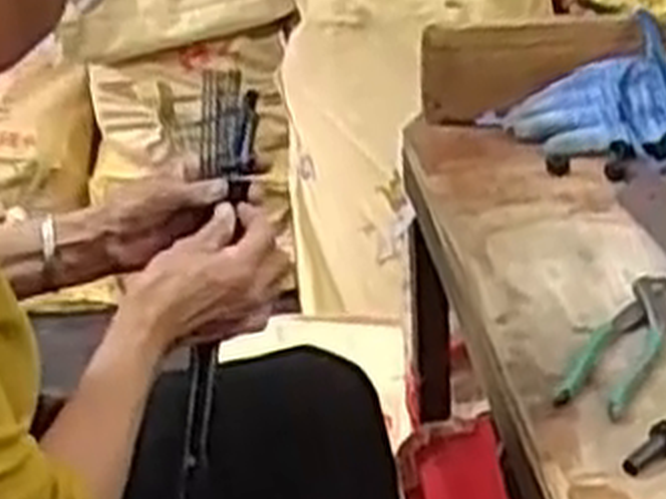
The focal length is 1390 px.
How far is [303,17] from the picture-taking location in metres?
2.180

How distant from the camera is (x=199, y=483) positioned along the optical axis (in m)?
1.097

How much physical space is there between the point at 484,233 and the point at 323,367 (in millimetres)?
181

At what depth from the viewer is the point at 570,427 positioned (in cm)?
74.6

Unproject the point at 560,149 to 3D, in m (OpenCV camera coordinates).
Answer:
(0.180, -0.079, 1.094)

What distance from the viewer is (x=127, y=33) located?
2239 mm

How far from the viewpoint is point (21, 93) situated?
273.7 cm

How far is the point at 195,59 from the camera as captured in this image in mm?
2209

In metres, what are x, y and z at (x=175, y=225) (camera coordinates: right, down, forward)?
(-0.115, -0.017, 1.028)

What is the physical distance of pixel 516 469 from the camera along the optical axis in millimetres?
1192

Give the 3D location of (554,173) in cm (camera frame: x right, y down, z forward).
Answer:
(17.2, -5.9, 107.1)

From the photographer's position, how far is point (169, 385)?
1041mm

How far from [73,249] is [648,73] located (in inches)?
18.68

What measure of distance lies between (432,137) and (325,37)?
108.6cm

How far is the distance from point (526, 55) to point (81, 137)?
5.453 feet

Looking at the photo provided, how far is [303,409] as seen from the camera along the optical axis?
1.084 metres

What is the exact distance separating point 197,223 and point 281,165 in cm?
133.5
